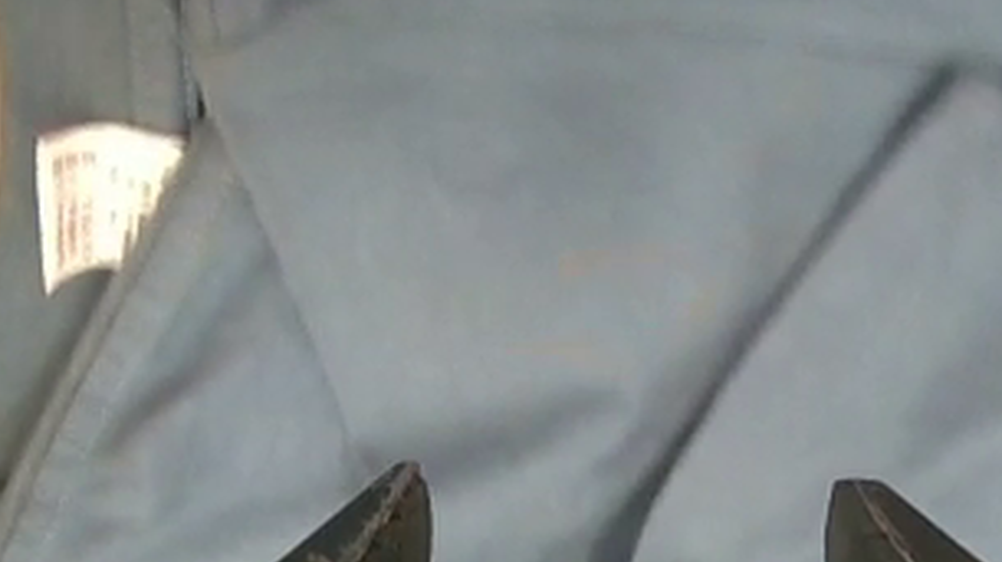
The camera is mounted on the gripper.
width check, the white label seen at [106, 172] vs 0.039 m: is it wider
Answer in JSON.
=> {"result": false}
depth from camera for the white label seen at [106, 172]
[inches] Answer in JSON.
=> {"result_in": 8.6}
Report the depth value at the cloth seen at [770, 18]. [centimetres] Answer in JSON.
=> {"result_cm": 23.2}
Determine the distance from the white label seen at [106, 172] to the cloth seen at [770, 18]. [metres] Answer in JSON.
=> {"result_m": 0.119}
